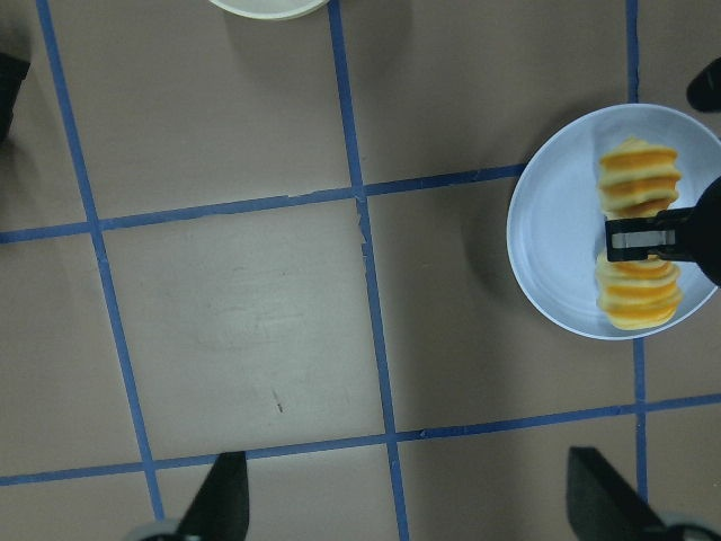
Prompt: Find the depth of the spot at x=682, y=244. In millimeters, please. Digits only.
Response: 318

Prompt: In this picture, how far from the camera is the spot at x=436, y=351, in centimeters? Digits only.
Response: 49.2

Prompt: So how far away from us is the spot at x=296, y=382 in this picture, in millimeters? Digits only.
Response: 498

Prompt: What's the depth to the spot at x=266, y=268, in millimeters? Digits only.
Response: 476

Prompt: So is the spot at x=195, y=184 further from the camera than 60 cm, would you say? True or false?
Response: false

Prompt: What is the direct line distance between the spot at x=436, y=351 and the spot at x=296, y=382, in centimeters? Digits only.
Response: 13.6

